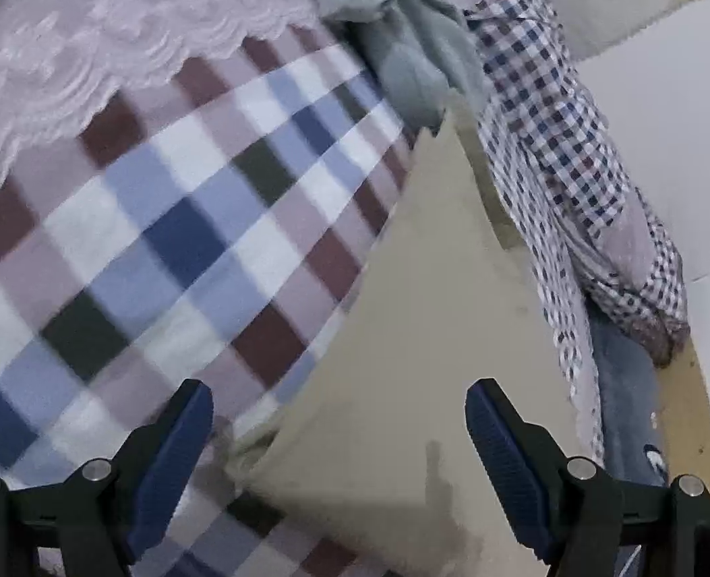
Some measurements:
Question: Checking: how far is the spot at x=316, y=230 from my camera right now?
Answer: 0.177 meters

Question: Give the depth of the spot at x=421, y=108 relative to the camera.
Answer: 0.288 meters

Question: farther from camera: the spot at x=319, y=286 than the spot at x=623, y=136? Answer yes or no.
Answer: No

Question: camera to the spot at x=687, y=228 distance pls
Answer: 1.267 meters

